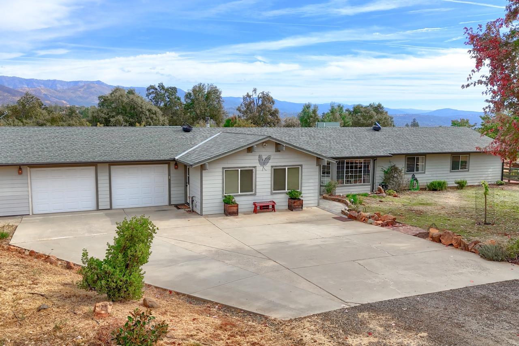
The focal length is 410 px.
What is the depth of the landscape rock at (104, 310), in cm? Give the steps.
Opposite edges: (93, 309), (112, 309)
Physical size ≈ 27.6 cm
Size in the image = 112 − 93 = 19 px
Depth = focal length × physical size / size in the image = 410 × 27.6 / 19 = 595.6 cm
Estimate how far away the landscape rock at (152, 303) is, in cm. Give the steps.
Opposite edges: (142, 303), (159, 305)
Physical size ≈ 29.9 cm
Size in the image = √((159 − 142)² + (305 − 303)²) = 17 px
Depth = focal length × physical size / size in the image = 410 × 29.9 / 17 = 721.1 cm
